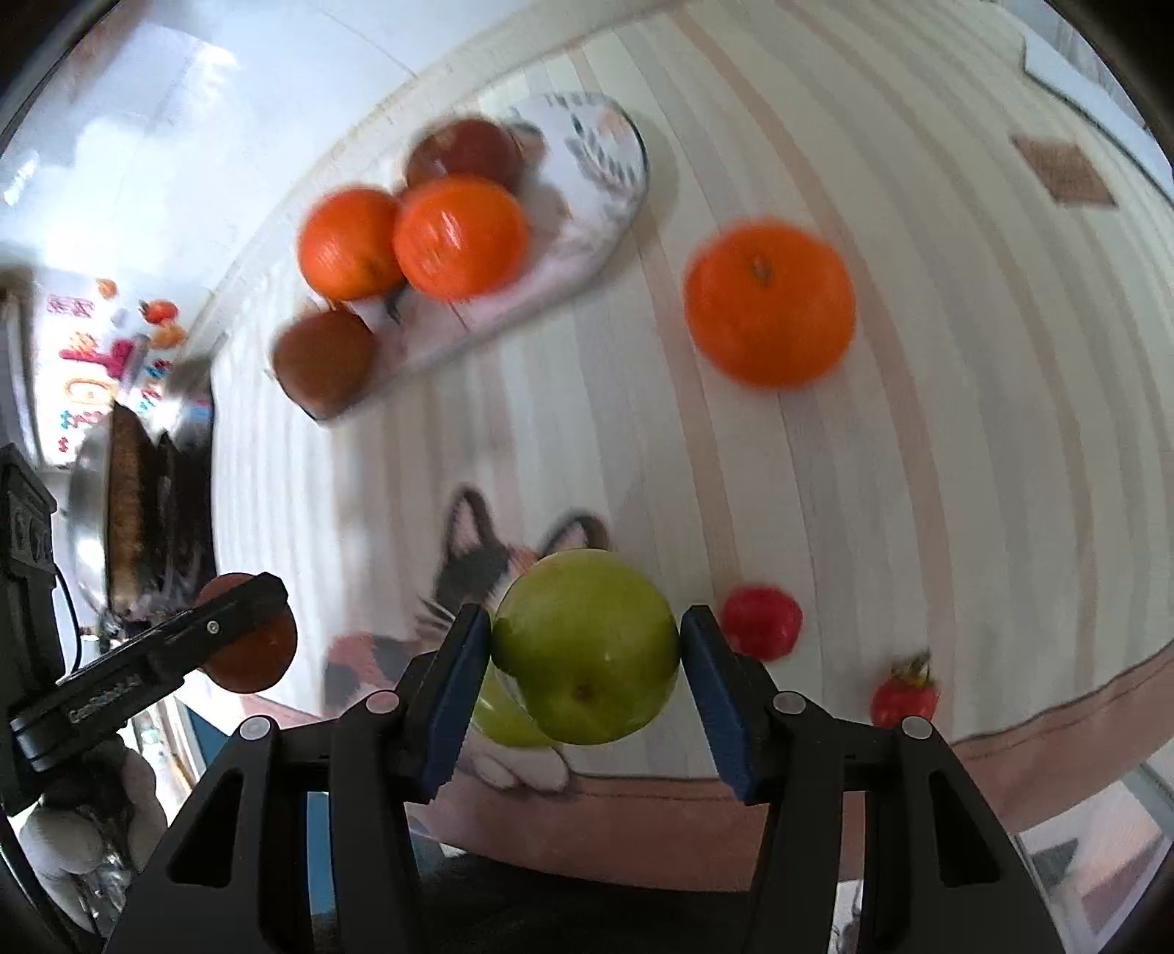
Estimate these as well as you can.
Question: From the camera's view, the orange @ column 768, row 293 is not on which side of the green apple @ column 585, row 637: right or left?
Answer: left

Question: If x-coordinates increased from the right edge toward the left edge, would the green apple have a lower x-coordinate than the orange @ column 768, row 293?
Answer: no

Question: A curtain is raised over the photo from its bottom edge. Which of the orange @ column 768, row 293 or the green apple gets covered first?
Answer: the green apple

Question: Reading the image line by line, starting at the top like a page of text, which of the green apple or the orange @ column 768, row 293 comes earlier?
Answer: the orange

